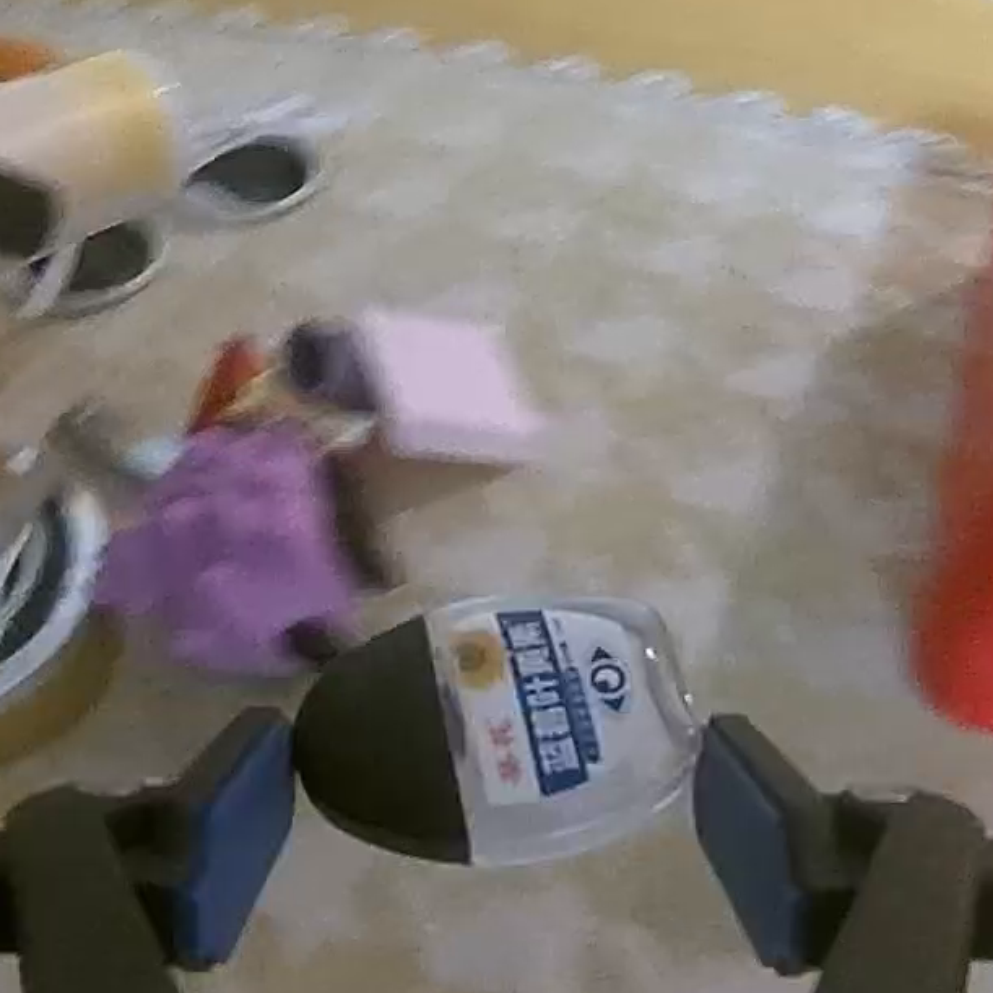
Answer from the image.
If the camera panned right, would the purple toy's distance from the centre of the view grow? yes
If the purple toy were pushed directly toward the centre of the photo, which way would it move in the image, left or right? right
